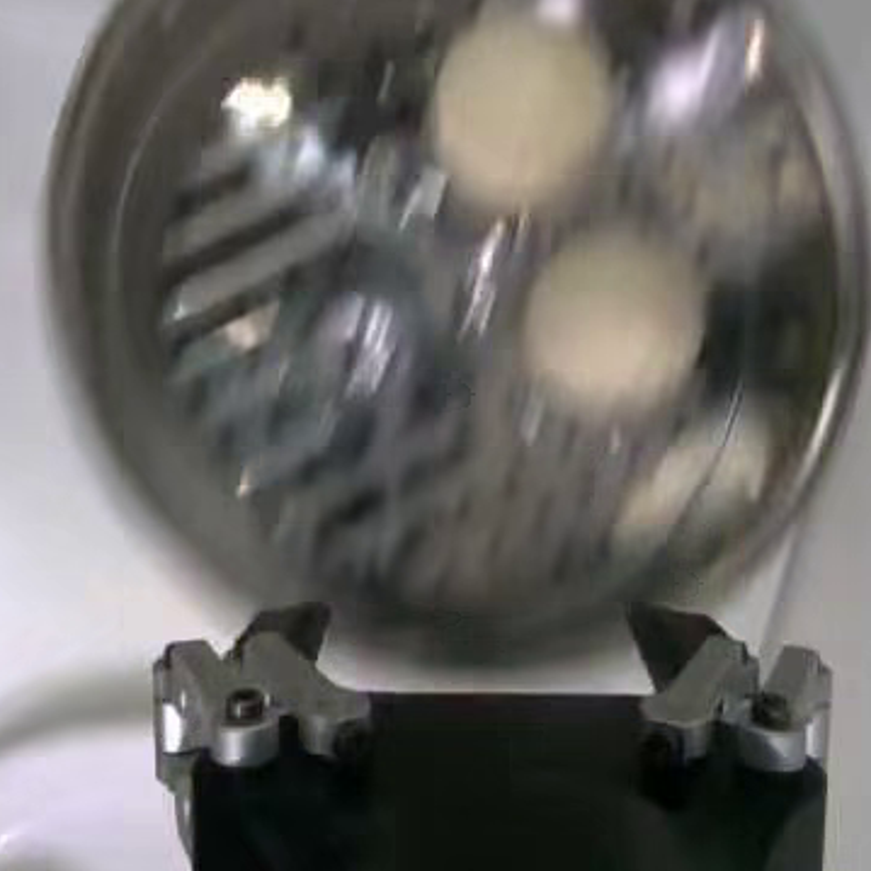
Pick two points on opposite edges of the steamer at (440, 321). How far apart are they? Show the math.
Physical size: about 27.9 cm
Edge pixels: (73, 321), (864, 321)
Size in the image = 864 - 73 = 791 px
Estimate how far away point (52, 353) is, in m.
0.446
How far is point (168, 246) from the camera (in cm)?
32.1
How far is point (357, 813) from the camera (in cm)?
13.0
